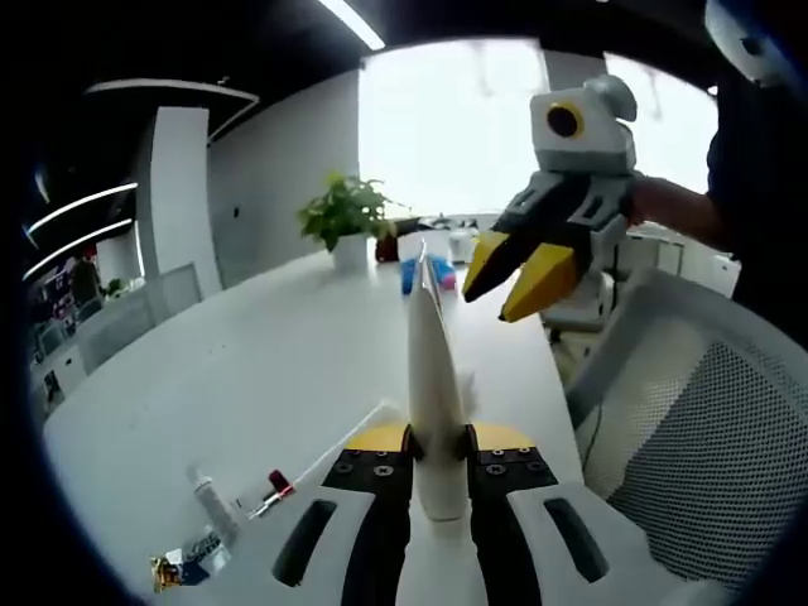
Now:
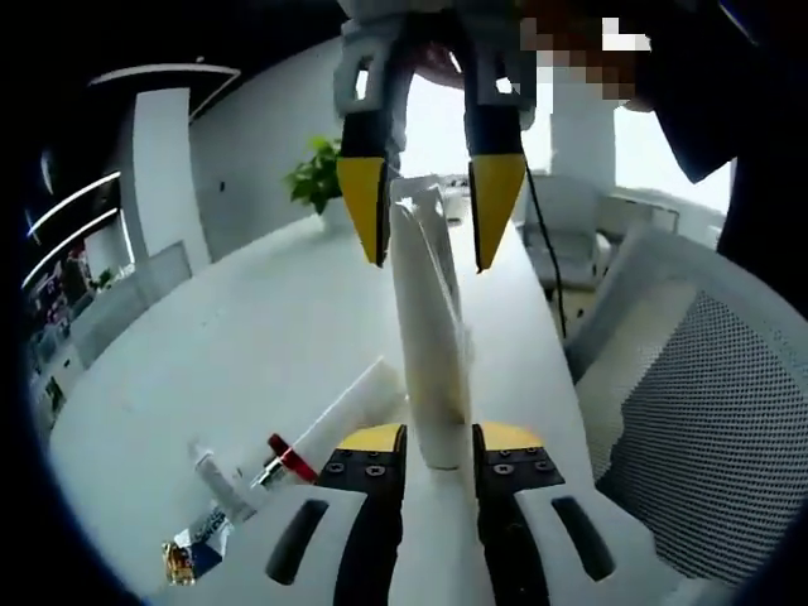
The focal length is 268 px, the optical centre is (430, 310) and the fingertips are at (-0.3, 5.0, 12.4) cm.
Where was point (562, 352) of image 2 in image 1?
[562, 392]
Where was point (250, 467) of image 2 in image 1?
[249, 499]
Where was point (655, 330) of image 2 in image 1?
[657, 370]
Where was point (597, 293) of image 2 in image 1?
[602, 335]
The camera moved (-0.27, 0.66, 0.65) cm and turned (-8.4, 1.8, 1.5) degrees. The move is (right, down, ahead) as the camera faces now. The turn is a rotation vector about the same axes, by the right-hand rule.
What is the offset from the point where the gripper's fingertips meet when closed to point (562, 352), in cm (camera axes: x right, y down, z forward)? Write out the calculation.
Match in image 1: (562, 392)
Lens distortion: too large to triangulate
Depth by eye ≈ 26.7 cm
Right of the camera ≈ 14.5 cm
Down from the camera ≈ 4.7 cm
Offset = (right, down, depth) − fingertips = (14.5, 4.7, 26.7) − (-0.3, 5.0, 12.4) = (14.8, -0.3, 14.3) cm
Between the fingers? no
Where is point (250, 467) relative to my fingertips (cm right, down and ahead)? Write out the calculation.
Match in image 1: (249, 499)
Lens distortion: too large to triangulate
Depth by eye ≈ 13.8 cm
Right of the camera ≈ -13.3 cm
Down from the camera ≈ 11.6 cm
Offset = (right, down, depth) − fingertips = (-13.3, 11.6, 13.8) − (-0.3, 5.0, 12.4) = (-13.0, 6.6, 1.4) cm
Between the fingers? no
